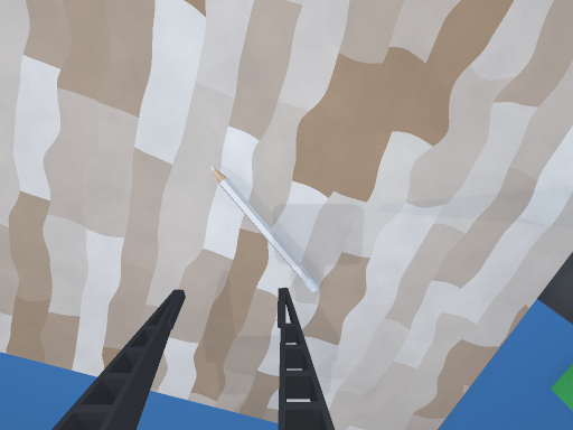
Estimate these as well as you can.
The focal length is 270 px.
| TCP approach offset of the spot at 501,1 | 115 mm |
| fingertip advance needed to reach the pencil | 78 mm |
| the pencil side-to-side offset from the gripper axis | right 13 mm |
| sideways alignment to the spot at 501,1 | right 167 mm |
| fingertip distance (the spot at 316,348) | 162 mm |
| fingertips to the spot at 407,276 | 166 mm |
